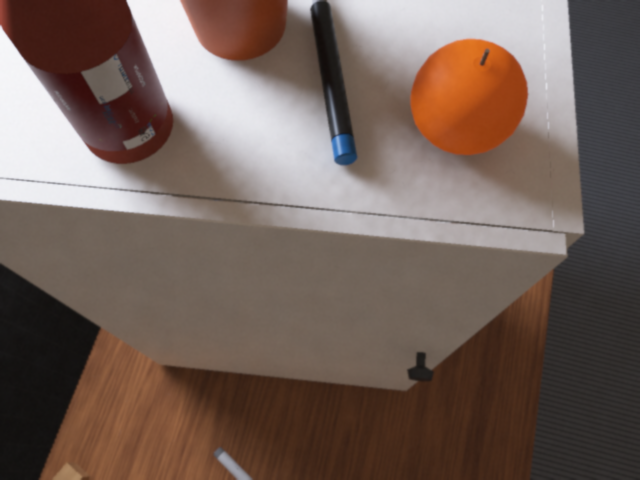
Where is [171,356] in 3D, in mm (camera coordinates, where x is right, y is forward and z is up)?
(-212, 813, -166)

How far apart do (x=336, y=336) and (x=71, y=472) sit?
0.51m

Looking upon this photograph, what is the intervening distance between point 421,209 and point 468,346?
2.127 ft

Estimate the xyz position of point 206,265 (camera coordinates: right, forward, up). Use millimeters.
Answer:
(-80, 401, -18)

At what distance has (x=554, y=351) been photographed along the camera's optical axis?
5.737 ft

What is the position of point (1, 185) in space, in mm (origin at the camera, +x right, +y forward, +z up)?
(-185, 332, 32)

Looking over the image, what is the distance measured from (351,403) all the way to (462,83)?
68.3 centimetres

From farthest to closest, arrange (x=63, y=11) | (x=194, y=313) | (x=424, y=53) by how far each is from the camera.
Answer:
(x=194, y=313), (x=424, y=53), (x=63, y=11)

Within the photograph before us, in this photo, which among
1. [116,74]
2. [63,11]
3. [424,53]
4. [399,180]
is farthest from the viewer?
[424,53]

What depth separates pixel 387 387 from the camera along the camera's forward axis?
0.88m

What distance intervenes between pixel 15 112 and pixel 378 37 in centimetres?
23.3

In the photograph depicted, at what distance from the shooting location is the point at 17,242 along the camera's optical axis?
397mm

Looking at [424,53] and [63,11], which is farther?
[424,53]

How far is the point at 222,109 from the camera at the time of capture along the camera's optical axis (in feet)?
1.15

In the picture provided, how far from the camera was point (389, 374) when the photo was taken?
0.76m

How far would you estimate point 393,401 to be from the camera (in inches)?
34.97

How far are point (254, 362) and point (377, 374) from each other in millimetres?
169

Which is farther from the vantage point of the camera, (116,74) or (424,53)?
(424,53)

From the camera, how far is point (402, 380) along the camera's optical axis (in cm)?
79.8

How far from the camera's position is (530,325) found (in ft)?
3.06

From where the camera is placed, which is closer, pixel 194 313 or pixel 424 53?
pixel 424 53

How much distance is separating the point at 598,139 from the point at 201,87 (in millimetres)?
1997

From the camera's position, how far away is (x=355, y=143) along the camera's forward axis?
34.3 cm
